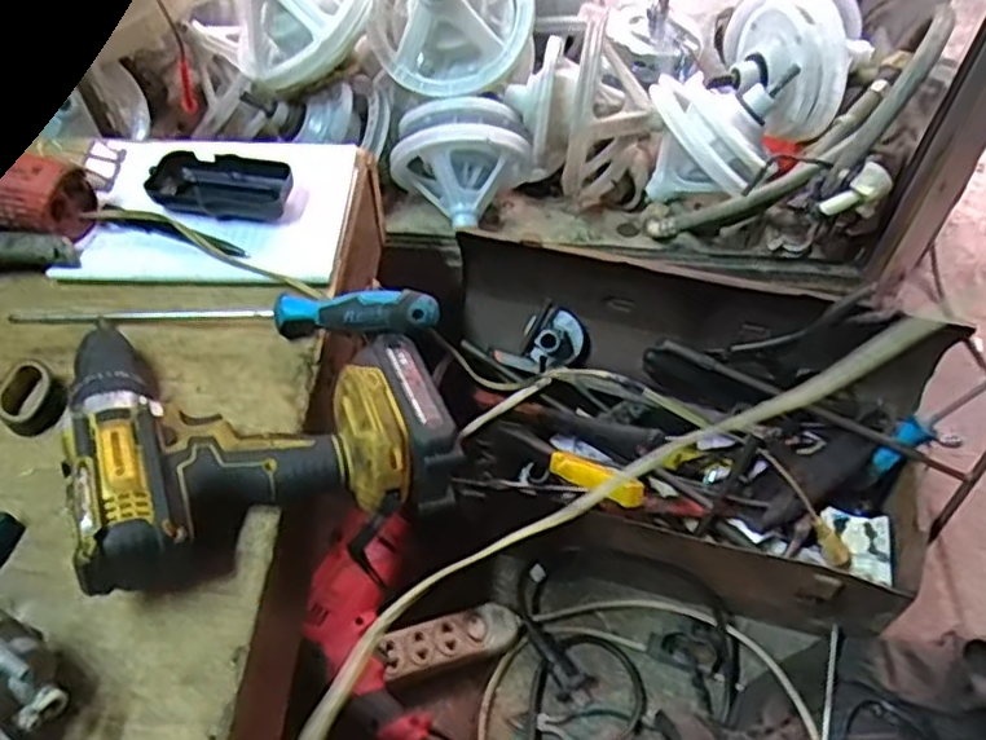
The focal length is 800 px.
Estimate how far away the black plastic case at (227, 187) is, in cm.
62.8
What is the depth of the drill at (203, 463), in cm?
49.4
